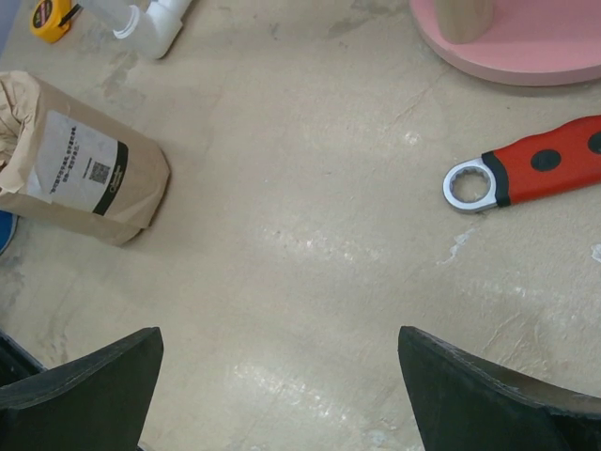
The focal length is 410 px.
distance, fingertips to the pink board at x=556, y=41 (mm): 214
